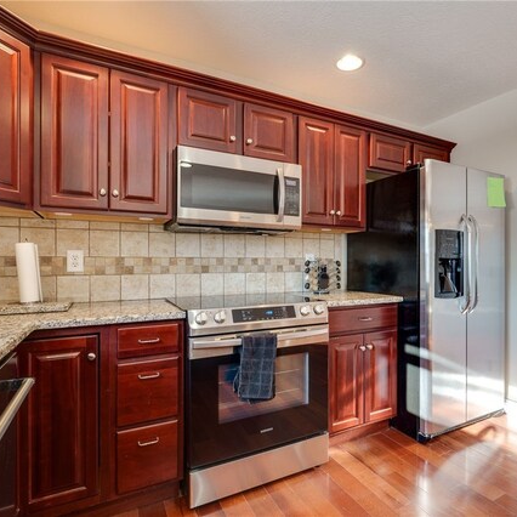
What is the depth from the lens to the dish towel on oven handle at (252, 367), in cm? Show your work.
Edges: (256, 332), (254, 402)
Real span across the line of sight ≈ 35.3 cm
Span in the image = √((256 - 254)² + (402 - 332)²) = 70 px
Focal length ≈ 350 px
Depth = focal length × real span / span in the image = 350 × 35.3 / 70 = 176.5 cm
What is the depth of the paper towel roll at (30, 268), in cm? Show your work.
Edges: (26, 241), (30, 303)
Real span across the line of sight ≈ 31.2 cm
Span in the image = √((30 - 26)² + (303 - 241)²) = 62 px
Depth = focal length × real span / span in the image = 350 × 31.2 / 62 = 176.1 cm
